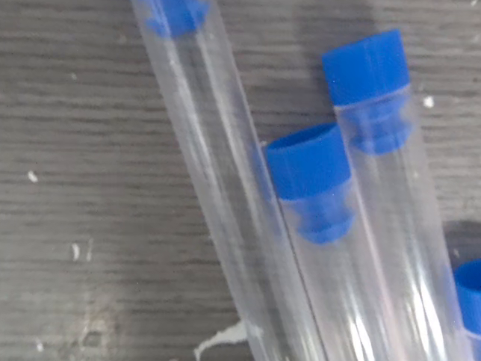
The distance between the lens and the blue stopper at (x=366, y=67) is 0.09 metres.
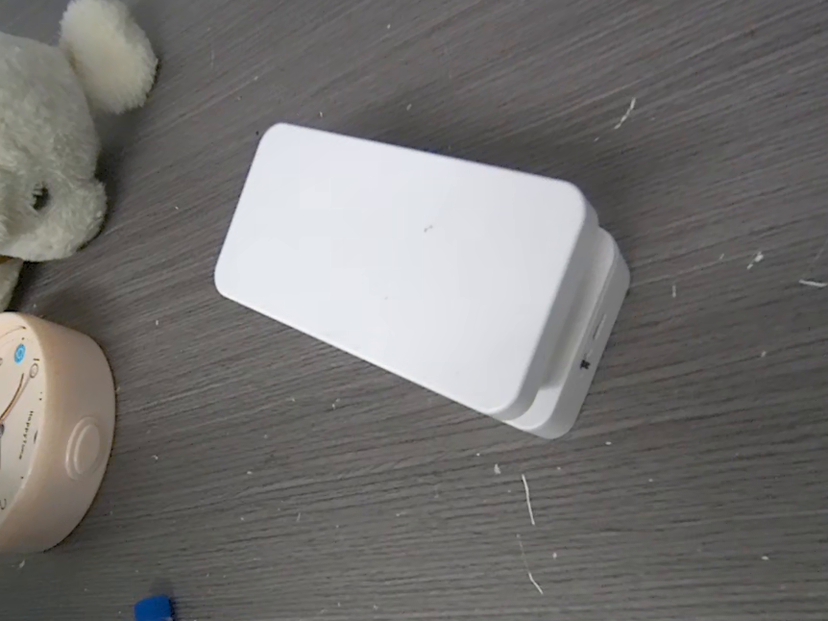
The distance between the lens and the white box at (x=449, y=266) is 0.20 metres.
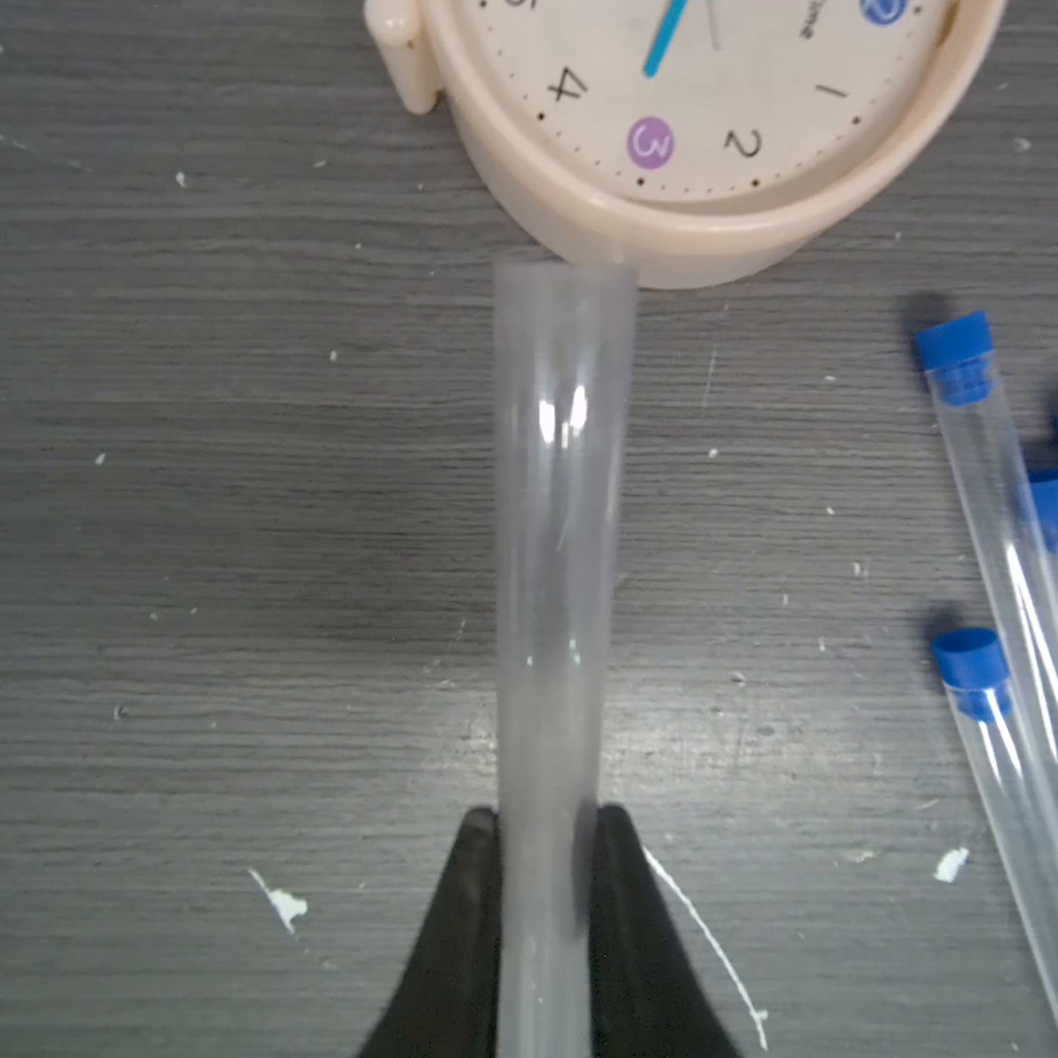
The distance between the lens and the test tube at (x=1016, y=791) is 0.17 metres.
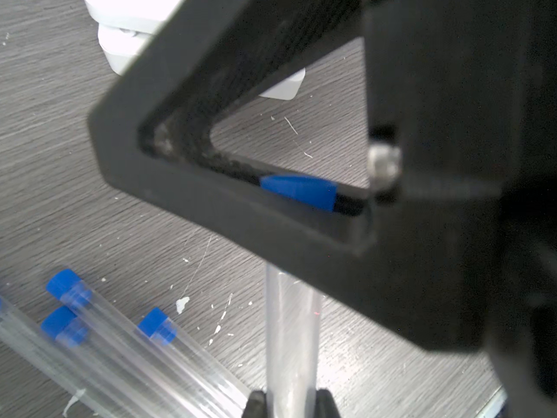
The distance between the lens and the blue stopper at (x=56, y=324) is 0.17 metres.
